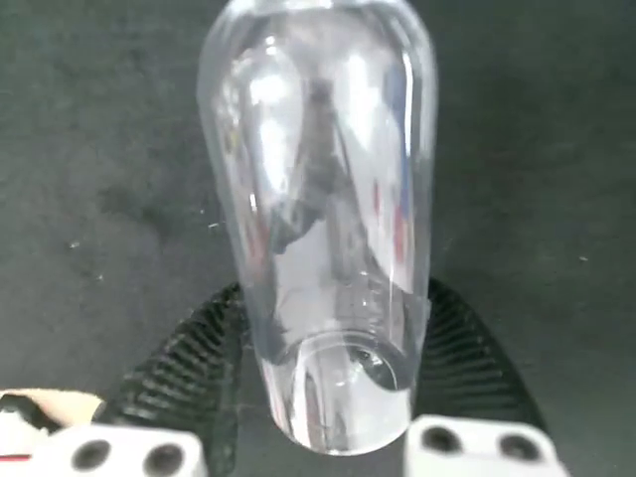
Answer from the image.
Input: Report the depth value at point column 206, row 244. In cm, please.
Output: 13.5
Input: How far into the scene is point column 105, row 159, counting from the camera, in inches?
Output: 4.9
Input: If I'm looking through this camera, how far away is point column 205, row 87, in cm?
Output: 10.9
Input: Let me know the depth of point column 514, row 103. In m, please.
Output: 0.101
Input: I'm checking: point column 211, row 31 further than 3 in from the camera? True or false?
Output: true
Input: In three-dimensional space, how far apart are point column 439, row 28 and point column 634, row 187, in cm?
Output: 5.8
